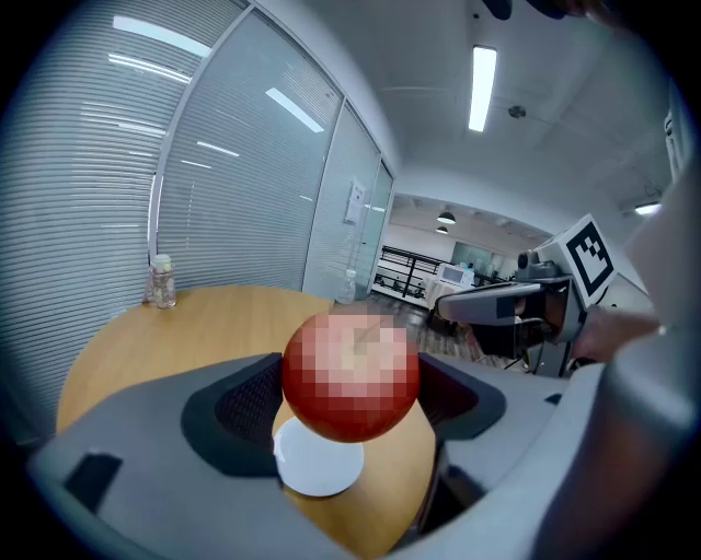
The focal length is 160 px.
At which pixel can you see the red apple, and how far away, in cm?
(352, 374), 5.7 cm

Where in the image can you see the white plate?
[317, 468]

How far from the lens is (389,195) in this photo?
9.574 ft

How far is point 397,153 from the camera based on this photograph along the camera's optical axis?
8.192 feet

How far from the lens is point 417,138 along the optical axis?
2.630m

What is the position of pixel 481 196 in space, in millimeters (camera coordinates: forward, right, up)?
(2353, 2360, 1490)

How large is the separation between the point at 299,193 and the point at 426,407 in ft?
4.262

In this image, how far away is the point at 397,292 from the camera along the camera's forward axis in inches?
138.93

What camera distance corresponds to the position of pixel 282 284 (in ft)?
4.028

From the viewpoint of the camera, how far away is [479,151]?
2178 millimetres

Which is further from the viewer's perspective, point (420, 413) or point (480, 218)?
point (480, 218)

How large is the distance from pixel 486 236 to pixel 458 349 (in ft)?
12.629

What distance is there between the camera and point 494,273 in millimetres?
3974

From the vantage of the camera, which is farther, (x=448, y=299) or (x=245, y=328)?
(x=245, y=328)

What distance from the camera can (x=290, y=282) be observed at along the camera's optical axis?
131.4cm

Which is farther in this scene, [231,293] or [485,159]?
[485,159]

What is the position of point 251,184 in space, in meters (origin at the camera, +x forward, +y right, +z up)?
(0.759, -0.549, 0.521)

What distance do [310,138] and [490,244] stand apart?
516.2 centimetres

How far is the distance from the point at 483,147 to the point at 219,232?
13.615 ft
